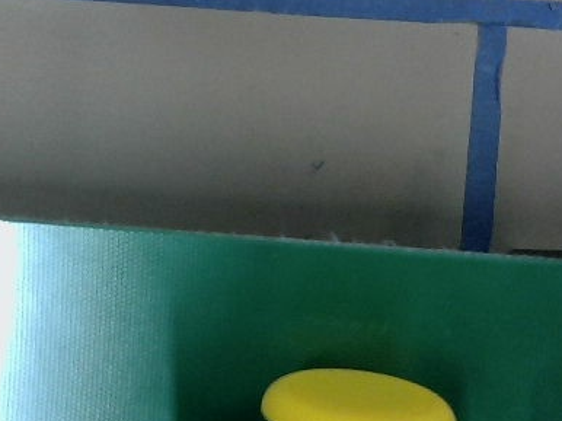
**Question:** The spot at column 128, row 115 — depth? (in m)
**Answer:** 0.233 m

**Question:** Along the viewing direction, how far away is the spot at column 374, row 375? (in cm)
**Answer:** 15.5 cm

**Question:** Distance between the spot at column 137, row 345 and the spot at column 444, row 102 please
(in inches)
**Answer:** 5.2 in

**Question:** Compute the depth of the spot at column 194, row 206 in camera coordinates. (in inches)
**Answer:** 9.1 in

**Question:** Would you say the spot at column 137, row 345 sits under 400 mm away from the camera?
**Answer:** yes

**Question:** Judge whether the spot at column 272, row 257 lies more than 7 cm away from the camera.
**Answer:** yes

